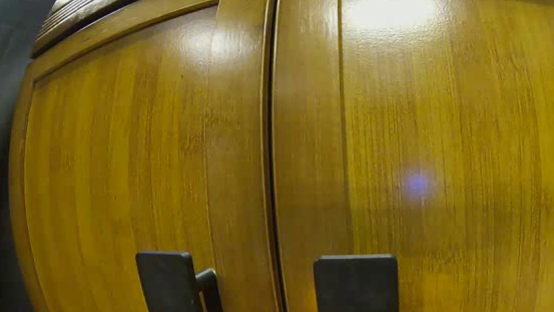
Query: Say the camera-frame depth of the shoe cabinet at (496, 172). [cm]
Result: I'd say 12.3 centimeters.
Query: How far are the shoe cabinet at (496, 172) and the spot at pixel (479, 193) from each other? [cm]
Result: They're about 1.5 centimeters apart.
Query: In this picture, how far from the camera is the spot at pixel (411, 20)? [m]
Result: I'd say 0.145 meters.
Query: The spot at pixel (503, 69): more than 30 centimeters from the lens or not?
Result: no
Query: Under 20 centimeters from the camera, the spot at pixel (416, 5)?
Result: yes
